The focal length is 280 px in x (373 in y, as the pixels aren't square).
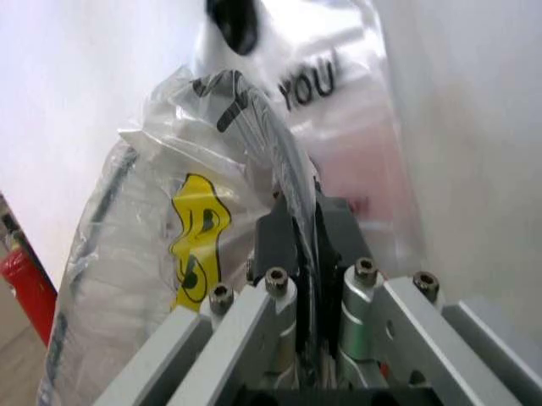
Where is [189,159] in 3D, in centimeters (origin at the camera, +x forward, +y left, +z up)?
(17.0, 4.9, 2.1)

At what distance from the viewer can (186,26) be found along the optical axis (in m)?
0.420

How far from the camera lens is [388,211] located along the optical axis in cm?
34.3

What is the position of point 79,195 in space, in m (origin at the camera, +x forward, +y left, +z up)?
(0.624, 0.435, 0.015)

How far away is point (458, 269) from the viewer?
1.299 feet

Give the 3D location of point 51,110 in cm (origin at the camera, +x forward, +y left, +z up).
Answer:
(56.8, 45.6, 14.8)

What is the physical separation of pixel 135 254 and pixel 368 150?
0.876 feet

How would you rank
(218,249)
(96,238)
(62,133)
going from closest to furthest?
(218,249) < (96,238) < (62,133)

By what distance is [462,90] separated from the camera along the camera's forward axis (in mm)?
331

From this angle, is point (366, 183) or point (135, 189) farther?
point (366, 183)

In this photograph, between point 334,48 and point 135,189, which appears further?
point 334,48

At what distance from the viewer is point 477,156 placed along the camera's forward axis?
1.138ft

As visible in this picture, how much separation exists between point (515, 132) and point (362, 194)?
0.607ft

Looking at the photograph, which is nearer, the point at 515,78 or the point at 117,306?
the point at 117,306

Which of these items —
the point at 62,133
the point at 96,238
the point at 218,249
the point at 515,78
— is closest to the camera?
the point at 218,249

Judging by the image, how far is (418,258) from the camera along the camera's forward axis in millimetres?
343

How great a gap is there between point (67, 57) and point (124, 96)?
0.132m

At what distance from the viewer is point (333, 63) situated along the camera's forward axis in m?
0.321

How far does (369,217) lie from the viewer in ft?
1.172

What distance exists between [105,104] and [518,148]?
64.8 cm

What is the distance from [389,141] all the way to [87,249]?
0.308 meters

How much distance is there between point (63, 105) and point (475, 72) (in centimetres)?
70.3

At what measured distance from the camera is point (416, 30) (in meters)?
0.328
